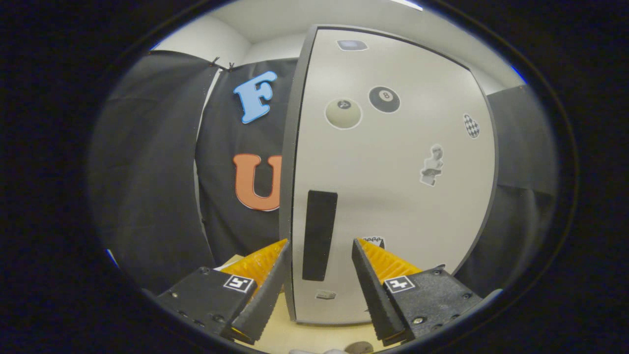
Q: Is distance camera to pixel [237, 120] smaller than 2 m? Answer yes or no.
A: Yes.
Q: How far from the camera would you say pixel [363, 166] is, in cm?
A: It's about 18.5 cm away.
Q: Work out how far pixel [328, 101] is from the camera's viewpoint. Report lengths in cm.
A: The depth is 17.8 cm.
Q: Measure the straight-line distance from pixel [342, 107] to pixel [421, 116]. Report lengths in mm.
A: About 108 mm apart.
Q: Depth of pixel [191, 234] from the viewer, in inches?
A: I'd estimate 26.7 in.
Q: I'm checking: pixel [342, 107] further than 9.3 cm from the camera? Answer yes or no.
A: Yes.
